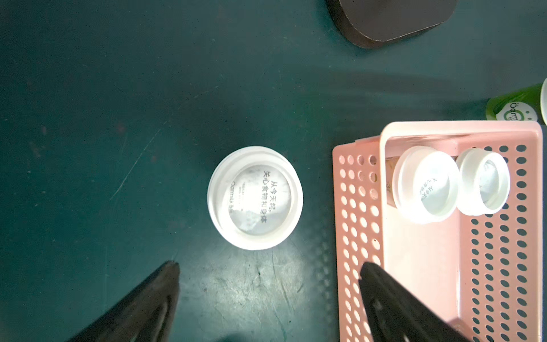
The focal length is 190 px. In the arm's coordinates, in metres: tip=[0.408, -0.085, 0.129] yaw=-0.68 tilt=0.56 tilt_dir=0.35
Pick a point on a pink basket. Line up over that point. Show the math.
Pink basket: pixel (466, 262)
Spot straight below the gripper: (251, 240)
Error right in the picture ≈ 0.358 m
Error up in the picture ≈ -0.095 m
Picture right, in the arm's axes = (cos(yaw), sin(yaw)) = (cos(-0.68), sin(-0.68)) = (0.778, -0.629)
Picture up, in the arm's axes = (-sin(yaw), cos(yaw)) = (0.629, 0.778)
Move = error right × picture right + error up × picture up = 0.358 × (0.778, -0.629) + (-0.095) × (0.629, 0.778) = (0.219, -0.299) m
New position = tip + move = (0.408, -0.085) + (0.219, -0.299) = (0.627, -0.384) m
Distance to move = √(0.219² + (-0.299)²) = 0.371 m
Lined up before moving (within 0.02 m)? 0.371 ≥ 0.02, so no
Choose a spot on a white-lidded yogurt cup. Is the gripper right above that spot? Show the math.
White-lidded yogurt cup: pixel (255, 197)
Spot straight below the gripper: (251, 240)
Error right in the picture ≈ 0.004 m
Error up in the picture ≈ 0.028 m
Picture right, in the arm's axes = (cos(yaw), sin(yaw)) = (cos(-0.68), sin(-0.68)) = (0.778, -0.629)
Picture up, in the arm's axes = (-sin(yaw), cos(yaw)) = (0.629, 0.778)
Move = error right × picture right + error up × picture up = 0.004 × (0.778, -0.629) + 0.028 × (0.629, 0.778) = (0.021, 0.019) m
New position = tip + move = (0.408, -0.085) + (0.021, 0.019) = (0.429, -0.066) m
Distance to move = √(0.021² + 0.019²) = 0.028 m
Lined up (within 0.02 m)? 0.028 ≥ 0.02, so no
